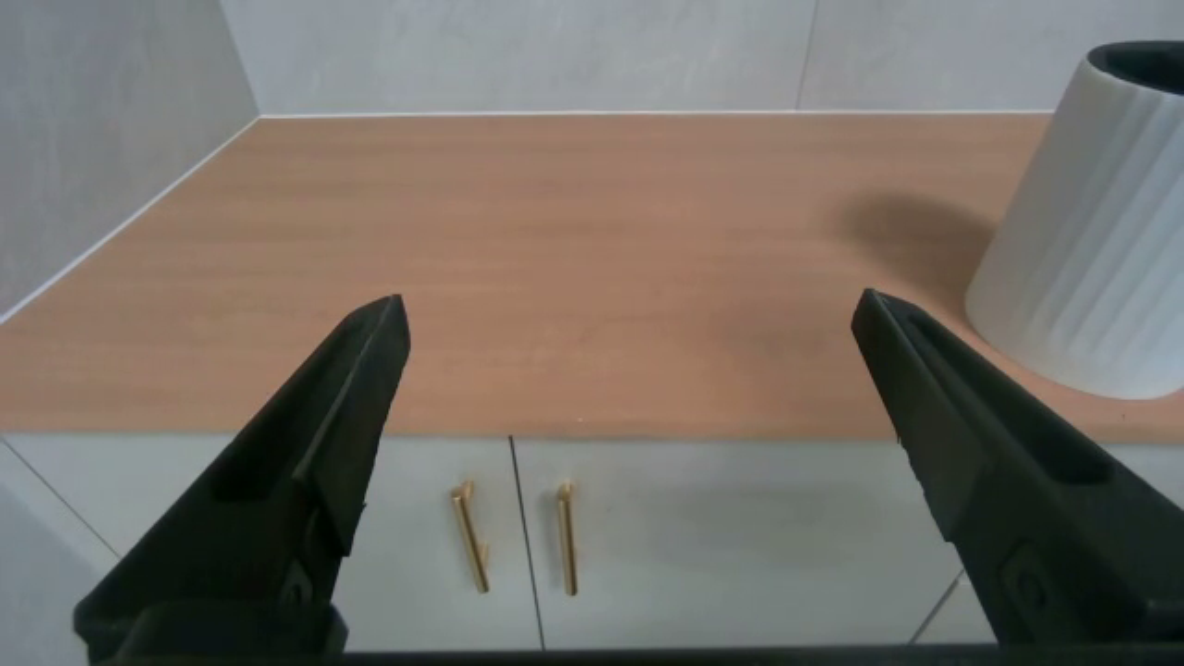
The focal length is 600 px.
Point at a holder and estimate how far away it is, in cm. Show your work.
Pixel: (1101, 221)
Endpoints: (1074, 74), (1074, 387)
Apparent size = 387 − 74 = 313 px
True size ≈ 21.2 cm
Distance from the camera = focal length × true size ÷ apparent size = 600 × 21.2 ÷ 313 = 40.6 cm
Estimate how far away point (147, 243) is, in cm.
59.3
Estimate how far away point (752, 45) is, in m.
0.817
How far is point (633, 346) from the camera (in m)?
0.462
